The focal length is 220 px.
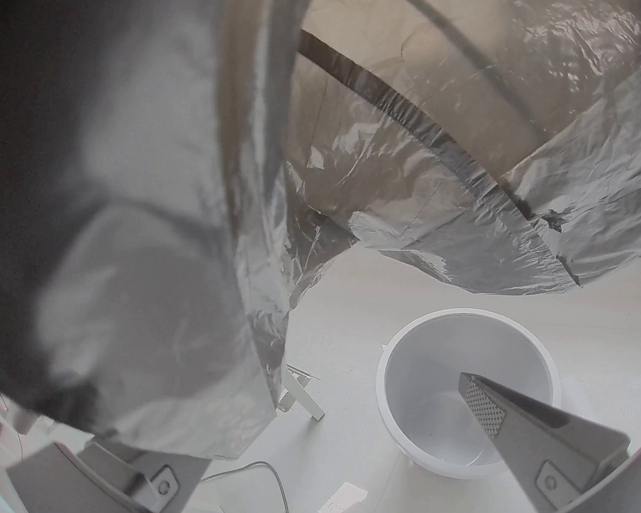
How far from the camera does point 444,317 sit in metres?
0.285

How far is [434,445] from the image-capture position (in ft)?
1.028

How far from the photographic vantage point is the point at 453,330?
289 millimetres

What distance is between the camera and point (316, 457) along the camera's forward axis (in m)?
0.376

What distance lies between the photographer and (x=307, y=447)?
402mm

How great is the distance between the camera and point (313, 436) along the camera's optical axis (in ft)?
1.388

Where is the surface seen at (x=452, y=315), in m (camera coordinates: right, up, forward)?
(0.195, -0.087, 0.282)

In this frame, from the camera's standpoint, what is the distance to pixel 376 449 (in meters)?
0.358

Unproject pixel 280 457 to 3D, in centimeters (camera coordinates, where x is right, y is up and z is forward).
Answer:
(-10.8, -45.6, 38.9)

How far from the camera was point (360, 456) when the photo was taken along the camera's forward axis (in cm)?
35.7

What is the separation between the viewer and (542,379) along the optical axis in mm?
158
